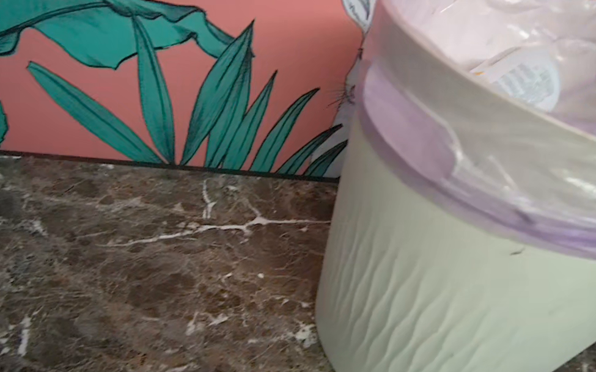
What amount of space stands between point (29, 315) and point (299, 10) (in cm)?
42.5

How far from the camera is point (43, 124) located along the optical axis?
56.6cm

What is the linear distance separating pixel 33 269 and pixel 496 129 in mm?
447

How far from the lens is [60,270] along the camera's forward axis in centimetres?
43.0

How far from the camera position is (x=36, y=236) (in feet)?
1.502

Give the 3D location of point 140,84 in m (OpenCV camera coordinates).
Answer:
(-0.201, -0.117, 0.548)

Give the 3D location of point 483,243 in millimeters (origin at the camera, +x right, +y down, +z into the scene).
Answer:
(99, 29, 216)

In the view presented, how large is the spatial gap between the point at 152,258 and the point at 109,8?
26.9 centimetres

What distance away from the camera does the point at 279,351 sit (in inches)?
15.79

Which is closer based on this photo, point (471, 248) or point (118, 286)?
point (471, 248)

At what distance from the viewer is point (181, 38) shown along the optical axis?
522 mm

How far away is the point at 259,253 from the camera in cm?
49.3

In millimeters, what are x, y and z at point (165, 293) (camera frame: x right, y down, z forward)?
(-142, 108, 431)

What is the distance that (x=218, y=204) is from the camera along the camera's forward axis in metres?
0.544

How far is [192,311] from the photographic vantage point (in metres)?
0.419

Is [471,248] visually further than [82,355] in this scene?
No

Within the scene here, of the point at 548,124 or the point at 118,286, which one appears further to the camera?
the point at 118,286

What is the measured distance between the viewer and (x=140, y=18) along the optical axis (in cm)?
50.6

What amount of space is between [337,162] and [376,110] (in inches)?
15.78

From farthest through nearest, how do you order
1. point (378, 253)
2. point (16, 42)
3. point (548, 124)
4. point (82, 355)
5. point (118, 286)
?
point (16, 42), point (118, 286), point (82, 355), point (378, 253), point (548, 124)

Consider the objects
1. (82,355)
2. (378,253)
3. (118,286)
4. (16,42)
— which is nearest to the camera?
(378,253)

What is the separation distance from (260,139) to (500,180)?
44.7 centimetres

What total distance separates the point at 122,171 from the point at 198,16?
0.210 metres
